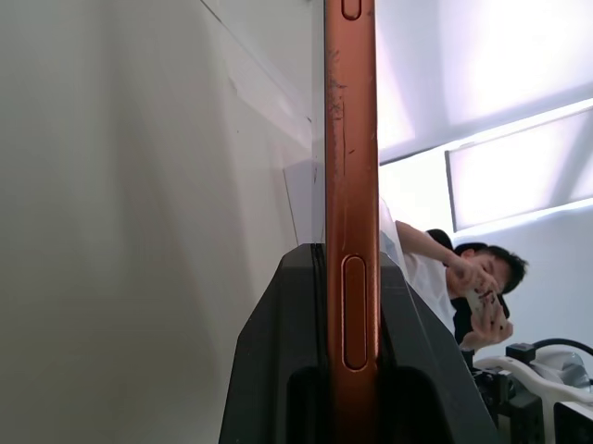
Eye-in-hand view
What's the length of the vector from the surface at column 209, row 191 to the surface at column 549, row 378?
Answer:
26.8 cm.
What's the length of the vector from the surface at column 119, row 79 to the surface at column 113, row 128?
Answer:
2.1 cm.
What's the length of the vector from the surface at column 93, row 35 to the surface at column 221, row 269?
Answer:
9.3 cm.
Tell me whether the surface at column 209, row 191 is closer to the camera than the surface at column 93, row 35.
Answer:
Nope.
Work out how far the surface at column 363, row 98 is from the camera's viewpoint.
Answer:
6.4 cm.
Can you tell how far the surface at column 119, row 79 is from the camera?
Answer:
12.2 cm.
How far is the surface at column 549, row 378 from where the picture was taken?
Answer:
25.6 cm.
